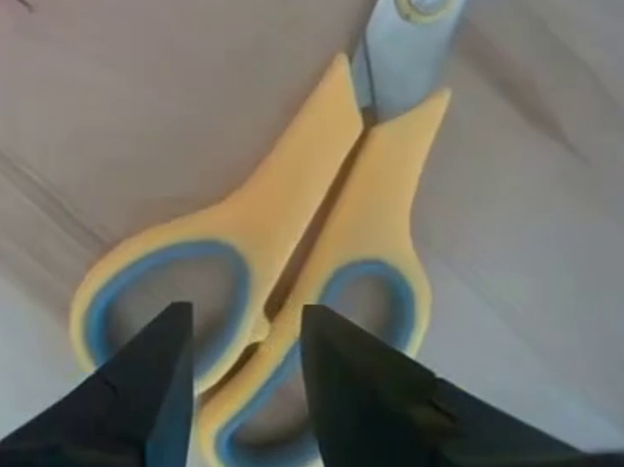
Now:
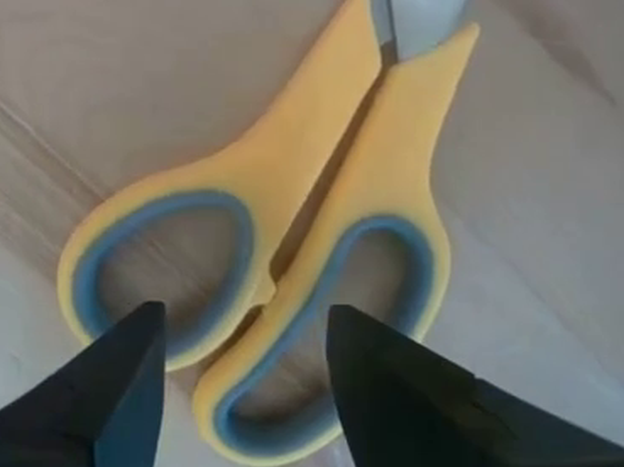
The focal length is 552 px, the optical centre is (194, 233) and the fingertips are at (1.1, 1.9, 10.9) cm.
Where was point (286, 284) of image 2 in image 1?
[279, 324]
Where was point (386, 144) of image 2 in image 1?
[368, 197]
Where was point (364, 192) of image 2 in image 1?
[349, 240]
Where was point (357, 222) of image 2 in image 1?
[344, 266]
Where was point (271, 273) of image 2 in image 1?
[265, 314]
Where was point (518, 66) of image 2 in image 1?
[489, 124]
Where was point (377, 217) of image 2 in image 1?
[362, 262]
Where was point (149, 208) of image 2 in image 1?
[154, 257]
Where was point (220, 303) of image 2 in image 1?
[220, 340]
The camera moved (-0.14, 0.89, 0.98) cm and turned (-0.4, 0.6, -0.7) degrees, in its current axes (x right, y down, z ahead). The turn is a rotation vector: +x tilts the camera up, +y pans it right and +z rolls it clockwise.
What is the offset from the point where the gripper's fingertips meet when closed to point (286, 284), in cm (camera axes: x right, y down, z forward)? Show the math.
Match in image 1: (279, 324)
Lens distortion: small
Without the rotation = (279, 324) rotated by (0.4, -0.6, 0.7) degrees = (272, 321)
Shift in y = 321 - 284 = 37 px
Pixels from centre = 321 - 233 = 88 px
Depth = (focal length * move down - pixels from centre * move ahead) / shift = (552 * 0.89 - 88 * 0.98) / 37 = (491.28 - 86.24) / 37 = 405.04 / 37 = 10.9 cm
Right of the camera = (x - centre x) * depth / focal length = (286 - 194) * 10.9 / 552 = 1.8 cm
Down from the camera = (y - centre y) * depth / focal length = (284 - 233) * 10.9 / 552 = 1.0 cm
From the fingertips = (right, down, depth) - fingertips = (1.8, 1.0, 10.9) - (1.1, 1.9, 10.9) = (0.7, -0.9, 0.0) cm
Between the fingers? yes
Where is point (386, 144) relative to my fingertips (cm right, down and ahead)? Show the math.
Match in image 1: (368, 197)
Lens distortion: small
Without the rotation = (368, 197) rotated by (0.4, -0.6, 0.7) degrees = (362, 195)
Shift in y = 195 - 144 = 51 px
Pixels from centre = 195 - 233 = -38 px
Depth = (focal length * move down - pixels from centre * move ahead) / shift = (552 * 0.89 - (-38) * 0.98) / 51 = (491.28 - (-37.24)) / 51 = 528.52 / 51 = 10.4 cm
Right of the camera = (x - centre x) * depth / focal length = (386 - 194) * 10.4 / 552 = 3.6 cm
Down from the camera = (y - centre y) * depth / focal length = (144 - 233) * 10.4 / 552 = -1.7 cm
From the fingertips = (right, down, depth) - fingertips = (3.6, -1.7, 10.4) - (1.1, 1.9, 10.9) = (2.5, -3.6, -0.5) cm
Between the fingers? no
